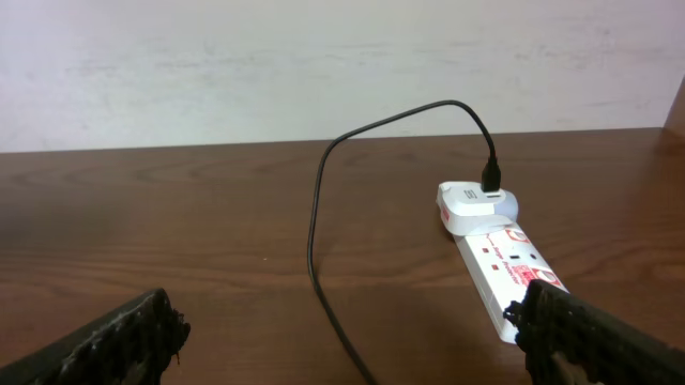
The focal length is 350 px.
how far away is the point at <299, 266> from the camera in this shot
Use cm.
34.9
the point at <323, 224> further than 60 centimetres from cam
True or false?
False
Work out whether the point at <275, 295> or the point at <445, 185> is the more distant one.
point at <445, 185>
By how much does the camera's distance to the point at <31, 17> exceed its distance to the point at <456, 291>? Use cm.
21.6
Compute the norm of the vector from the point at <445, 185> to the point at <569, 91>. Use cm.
37.5
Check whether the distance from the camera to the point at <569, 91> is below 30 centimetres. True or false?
False
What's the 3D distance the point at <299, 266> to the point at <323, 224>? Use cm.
7.3
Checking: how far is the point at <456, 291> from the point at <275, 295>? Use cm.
16.3
